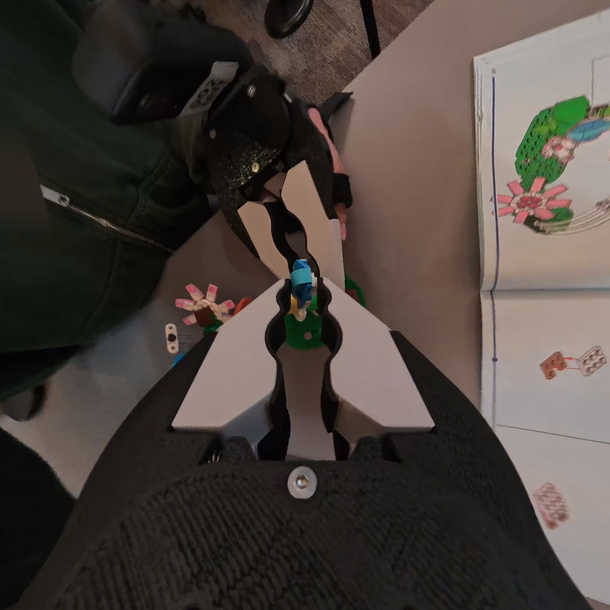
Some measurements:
The scene depth at pixel (413, 384) is 2.9 in.
Taking depth into account, pixel (17, 297) and pixel (413, 384) are 13.6 in apart.
For pixel (102, 530) versus pixel (342, 32), the deeper object is pixel (342, 32).
Between pixel (502, 58) and pixel (113, 577), the nearer to the camera turns out to be pixel (113, 577).
